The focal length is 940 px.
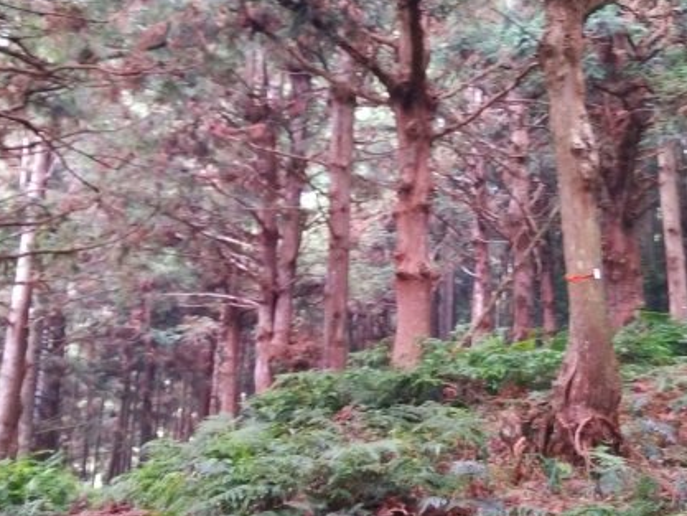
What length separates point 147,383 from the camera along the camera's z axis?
3158 cm

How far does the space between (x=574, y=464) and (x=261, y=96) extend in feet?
32.1

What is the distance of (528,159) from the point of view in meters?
18.6

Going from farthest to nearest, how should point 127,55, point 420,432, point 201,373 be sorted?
point 201,373 → point 127,55 → point 420,432

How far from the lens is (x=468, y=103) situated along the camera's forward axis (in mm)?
17983

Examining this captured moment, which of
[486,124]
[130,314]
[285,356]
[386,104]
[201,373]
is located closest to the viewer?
[386,104]

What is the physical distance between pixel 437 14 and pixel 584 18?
5.85m

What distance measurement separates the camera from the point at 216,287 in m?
22.2

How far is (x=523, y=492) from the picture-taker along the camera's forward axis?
22.3 ft

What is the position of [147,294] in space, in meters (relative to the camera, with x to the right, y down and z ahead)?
(-4.55, 0.84, 22.13)

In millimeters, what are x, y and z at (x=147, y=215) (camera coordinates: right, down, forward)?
(-3170, -700, 15394)

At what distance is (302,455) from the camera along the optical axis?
7.74m

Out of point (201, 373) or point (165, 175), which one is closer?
point (165, 175)

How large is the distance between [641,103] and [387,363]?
19.5 ft

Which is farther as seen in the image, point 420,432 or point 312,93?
point 312,93

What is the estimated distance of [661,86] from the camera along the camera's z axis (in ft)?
47.1

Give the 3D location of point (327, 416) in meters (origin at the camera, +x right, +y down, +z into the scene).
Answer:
(-0.16, 1.66, 9.91)

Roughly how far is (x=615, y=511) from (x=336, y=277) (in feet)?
28.7

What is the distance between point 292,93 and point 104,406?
75.4 feet

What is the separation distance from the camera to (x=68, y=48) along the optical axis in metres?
10.4

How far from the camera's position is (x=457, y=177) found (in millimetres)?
20931

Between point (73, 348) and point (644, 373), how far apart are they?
23.1 metres

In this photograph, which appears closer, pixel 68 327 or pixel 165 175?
pixel 165 175
